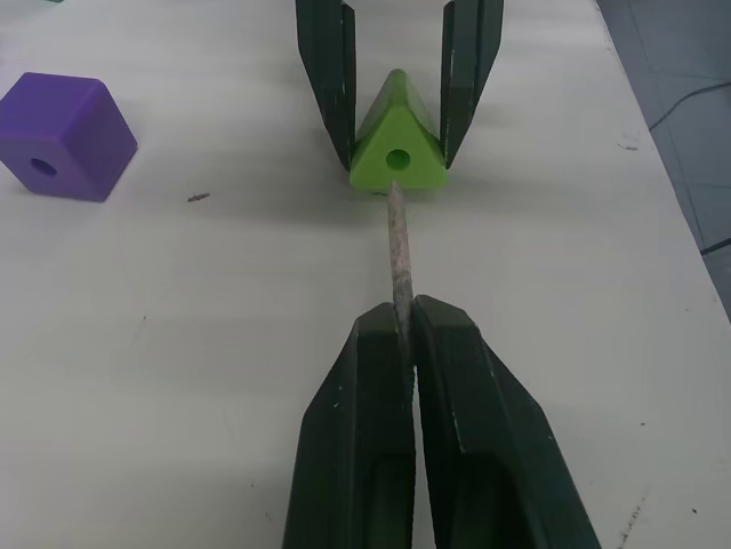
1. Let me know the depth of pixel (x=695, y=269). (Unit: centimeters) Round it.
14
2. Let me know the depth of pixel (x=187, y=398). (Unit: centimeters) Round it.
12
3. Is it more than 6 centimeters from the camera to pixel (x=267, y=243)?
yes
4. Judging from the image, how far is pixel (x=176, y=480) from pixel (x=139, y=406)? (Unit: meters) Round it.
0.02
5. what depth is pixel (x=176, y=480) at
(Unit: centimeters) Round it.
11
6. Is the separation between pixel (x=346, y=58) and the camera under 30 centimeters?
yes
